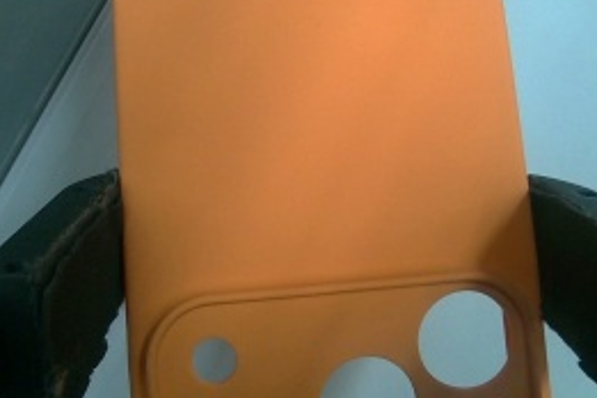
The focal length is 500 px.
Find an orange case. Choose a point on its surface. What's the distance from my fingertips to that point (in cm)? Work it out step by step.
Where the fingertips would meet: at (326, 197), depth ≈ 11.2 cm
Orange case: at (323, 152), depth ≈ 8.5 cm
Ahead = object depth − fingertip depth = 8.5 − 11.2 = -2.7 cm
Right of the fingertips ≈ -0.3 cm
Down from the fingertips ≈ -0.9 cm
Distance = √(ahead² + right² + down²) = √((-2.7)² + (-0.3)² + (-0.9)²) = 2.9 cm
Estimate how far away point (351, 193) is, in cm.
8.5
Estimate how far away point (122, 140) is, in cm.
8.7
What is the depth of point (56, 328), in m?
0.06
